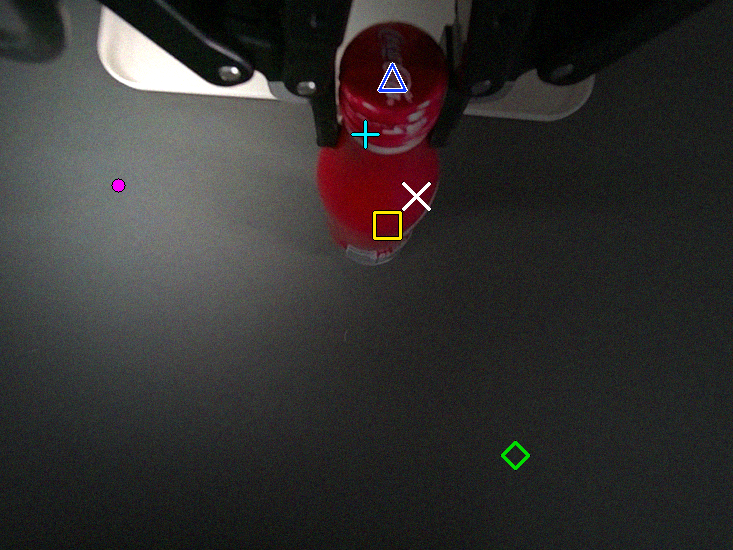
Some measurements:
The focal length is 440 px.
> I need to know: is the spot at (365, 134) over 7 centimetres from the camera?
yes
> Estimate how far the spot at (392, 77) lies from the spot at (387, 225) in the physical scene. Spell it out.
seven centimetres
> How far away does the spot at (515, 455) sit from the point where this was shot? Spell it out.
thirty centimetres
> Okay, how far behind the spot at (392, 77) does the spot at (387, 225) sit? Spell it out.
six centimetres
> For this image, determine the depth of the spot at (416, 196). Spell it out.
sixteen centimetres
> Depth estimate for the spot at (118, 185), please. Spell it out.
thirty-three centimetres
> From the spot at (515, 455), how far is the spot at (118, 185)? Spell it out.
thirty-five centimetres
